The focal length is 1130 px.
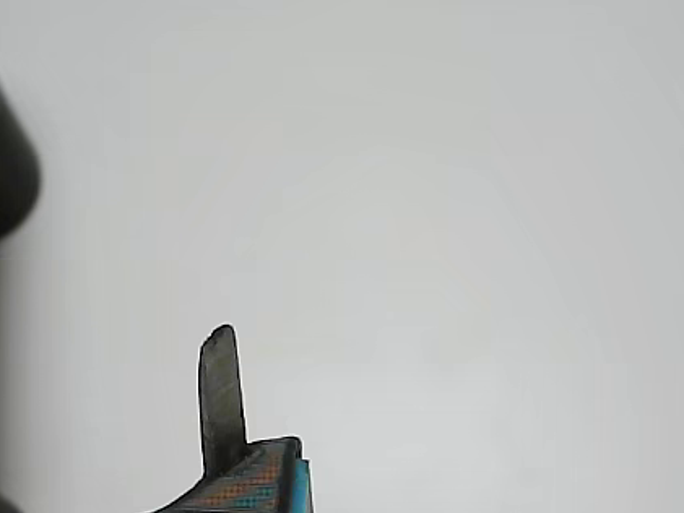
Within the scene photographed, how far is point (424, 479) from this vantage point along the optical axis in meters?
0.28

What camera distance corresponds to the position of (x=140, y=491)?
0.932 ft

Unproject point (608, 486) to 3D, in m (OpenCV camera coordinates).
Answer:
(0.068, 0.059, 0.276)

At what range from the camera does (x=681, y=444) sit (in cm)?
27.9

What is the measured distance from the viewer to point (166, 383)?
296mm

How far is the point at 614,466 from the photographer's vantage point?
0.913 ft

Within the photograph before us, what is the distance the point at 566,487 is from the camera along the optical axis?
0.909 feet

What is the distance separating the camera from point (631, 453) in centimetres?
27.9

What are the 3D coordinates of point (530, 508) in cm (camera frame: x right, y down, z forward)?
(4.7, 6.4, 27.6)

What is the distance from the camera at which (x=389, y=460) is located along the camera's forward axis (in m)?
0.28

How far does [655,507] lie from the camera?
273 mm
